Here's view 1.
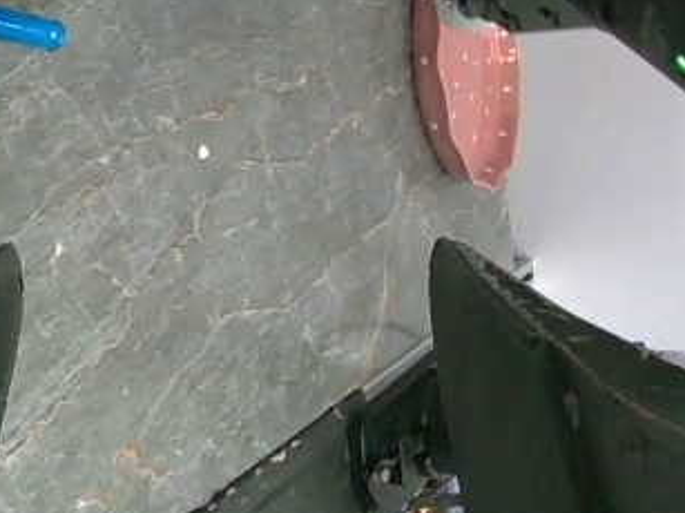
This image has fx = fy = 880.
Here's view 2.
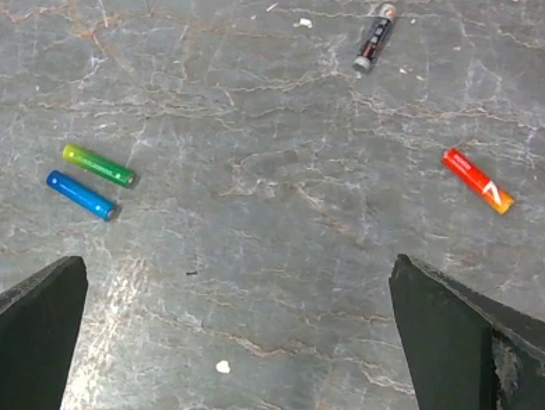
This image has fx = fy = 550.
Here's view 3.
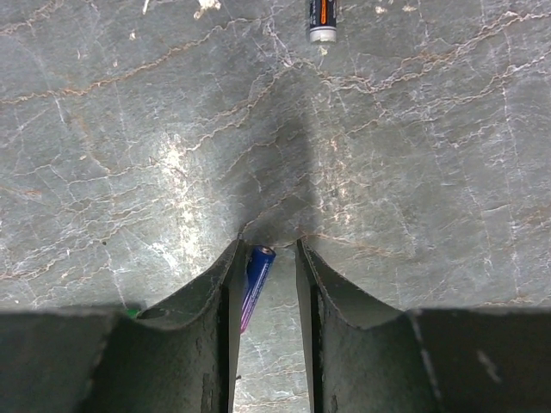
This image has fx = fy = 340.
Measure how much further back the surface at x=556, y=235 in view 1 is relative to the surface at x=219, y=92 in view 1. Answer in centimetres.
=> 44.3 cm
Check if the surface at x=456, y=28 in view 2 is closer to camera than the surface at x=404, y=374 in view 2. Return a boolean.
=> false
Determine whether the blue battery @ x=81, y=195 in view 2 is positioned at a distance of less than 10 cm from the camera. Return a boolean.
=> false
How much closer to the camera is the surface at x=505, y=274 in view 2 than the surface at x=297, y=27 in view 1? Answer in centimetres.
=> 17.0 cm
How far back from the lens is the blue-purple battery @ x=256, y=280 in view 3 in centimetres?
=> 15.0 cm
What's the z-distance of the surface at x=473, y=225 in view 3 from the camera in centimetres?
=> 15.0 cm
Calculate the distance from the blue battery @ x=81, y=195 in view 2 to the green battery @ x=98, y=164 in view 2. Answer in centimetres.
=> 1.9 cm
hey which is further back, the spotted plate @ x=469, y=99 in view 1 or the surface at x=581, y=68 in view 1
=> the surface at x=581, y=68 in view 1
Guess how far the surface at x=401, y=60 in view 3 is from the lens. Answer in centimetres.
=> 13.0 cm
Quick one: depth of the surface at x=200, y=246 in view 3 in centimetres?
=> 15.3 cm
